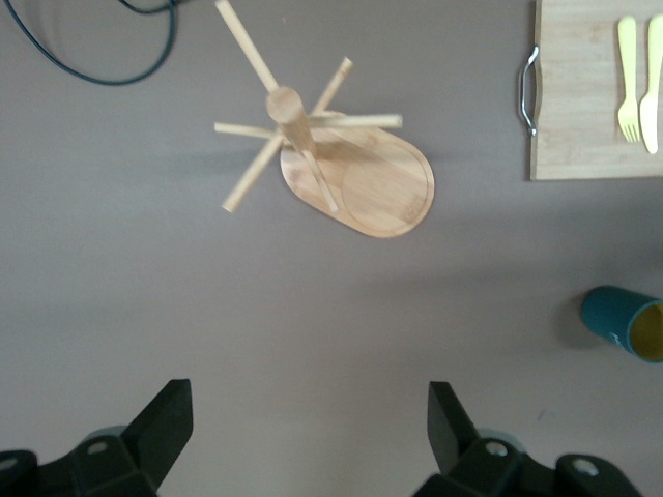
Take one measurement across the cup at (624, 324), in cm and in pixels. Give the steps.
Physical span ≈ 7.5 cm
Opposite edges: (618, 346), (633, 292)
Span in the image = √((633 - 618)² + (346 - 292)²) = 56 px
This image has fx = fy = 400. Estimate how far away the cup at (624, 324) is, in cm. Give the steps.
Distance = focal length · physical span / span in the image = 400 · 7.5 / 56 = 53.6 cm
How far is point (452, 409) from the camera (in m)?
0.13
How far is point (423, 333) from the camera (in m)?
0.60
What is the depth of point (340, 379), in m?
0.60
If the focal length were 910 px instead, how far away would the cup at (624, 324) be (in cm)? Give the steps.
Distance = focal length · physical span / span in the image = 910 · 7.5 / 56 = 121.9 cm
